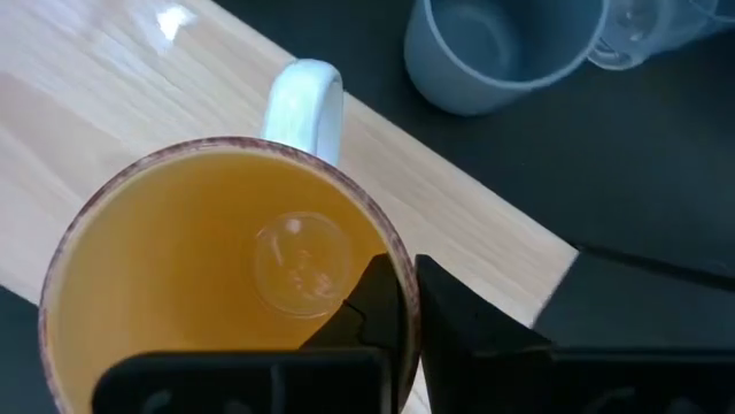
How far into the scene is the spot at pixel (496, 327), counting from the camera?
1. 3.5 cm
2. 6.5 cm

2

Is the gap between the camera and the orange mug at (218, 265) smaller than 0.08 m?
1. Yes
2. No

2

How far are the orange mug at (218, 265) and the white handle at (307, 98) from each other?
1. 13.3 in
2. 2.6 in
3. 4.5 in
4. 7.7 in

2

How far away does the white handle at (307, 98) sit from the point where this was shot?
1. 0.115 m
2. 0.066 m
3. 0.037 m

1

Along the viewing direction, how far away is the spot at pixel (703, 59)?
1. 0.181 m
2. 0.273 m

2

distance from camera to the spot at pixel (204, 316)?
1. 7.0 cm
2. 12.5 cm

2

